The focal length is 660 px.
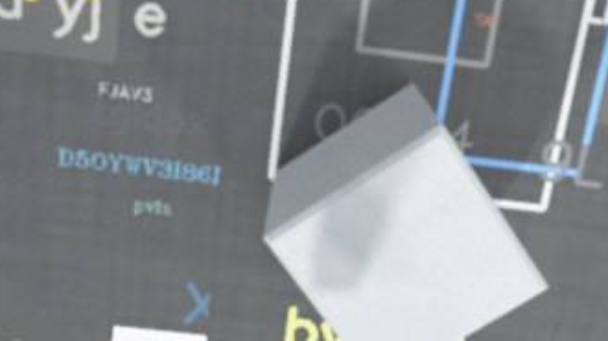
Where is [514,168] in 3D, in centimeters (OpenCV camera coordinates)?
(5.4, -0.1, 17.0)

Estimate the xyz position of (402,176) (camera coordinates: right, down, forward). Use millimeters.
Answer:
(19, 1, 127)

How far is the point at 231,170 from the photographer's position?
0.172 m

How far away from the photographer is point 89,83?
0.541ft

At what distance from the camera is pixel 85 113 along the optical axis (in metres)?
0.167

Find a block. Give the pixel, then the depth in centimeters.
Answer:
(397,238), 13.2 centimeters

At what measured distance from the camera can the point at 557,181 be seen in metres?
0.171

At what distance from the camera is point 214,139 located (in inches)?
6.66

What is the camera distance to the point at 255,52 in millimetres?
162

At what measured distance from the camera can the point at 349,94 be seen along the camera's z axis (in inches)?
6.49

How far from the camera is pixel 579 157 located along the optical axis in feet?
0.555
